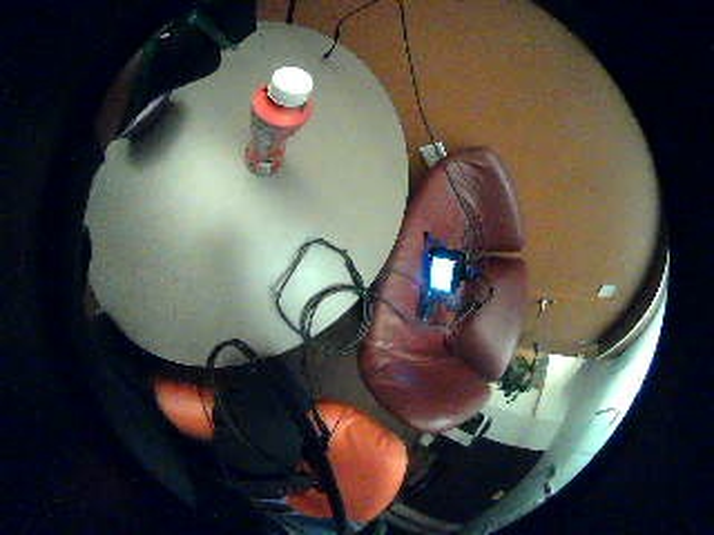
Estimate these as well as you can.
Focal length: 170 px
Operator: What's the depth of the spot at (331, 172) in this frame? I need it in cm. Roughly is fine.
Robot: 31 centimetres
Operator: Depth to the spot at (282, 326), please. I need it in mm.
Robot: 258 millimetres
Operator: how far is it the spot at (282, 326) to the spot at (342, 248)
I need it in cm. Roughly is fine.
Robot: 18 centimetres
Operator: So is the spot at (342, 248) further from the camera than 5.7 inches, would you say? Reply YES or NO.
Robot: YES
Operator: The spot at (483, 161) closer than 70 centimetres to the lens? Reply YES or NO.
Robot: YES
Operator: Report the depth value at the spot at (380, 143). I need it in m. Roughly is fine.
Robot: 0.39 metres
